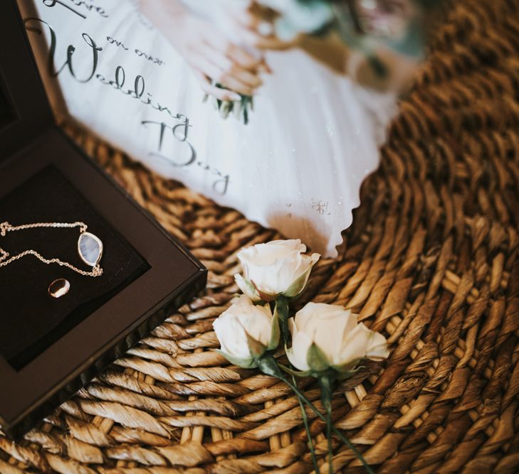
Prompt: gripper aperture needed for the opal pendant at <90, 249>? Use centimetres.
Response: 1.1 centimetres

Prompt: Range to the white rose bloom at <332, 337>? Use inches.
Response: 12.2 inches

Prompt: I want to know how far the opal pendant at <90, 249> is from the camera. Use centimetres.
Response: 35.0 centimetres

